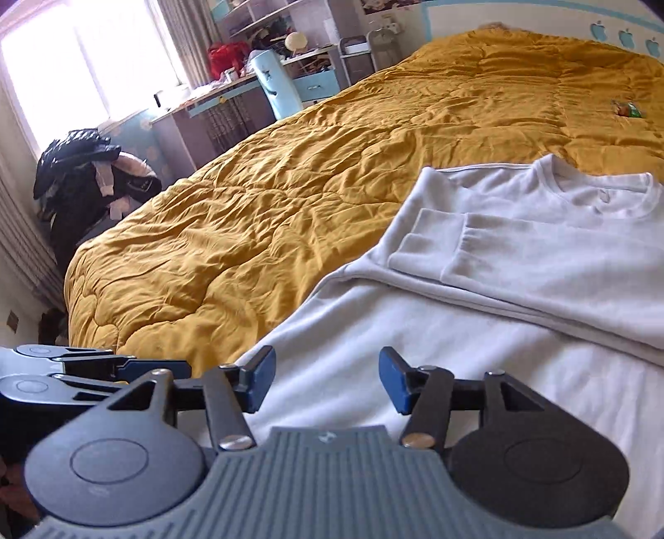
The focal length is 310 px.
The range from the camera to the spot at 164,184 is 82.0 inches.
The spot at 327,348 has a depth from the camera of 7.9 inches.
The estimated depth of the spot at 223,149 from the camera is 92.6 inches.
The spot at 290,93 sits 42.2 inches from the camera.
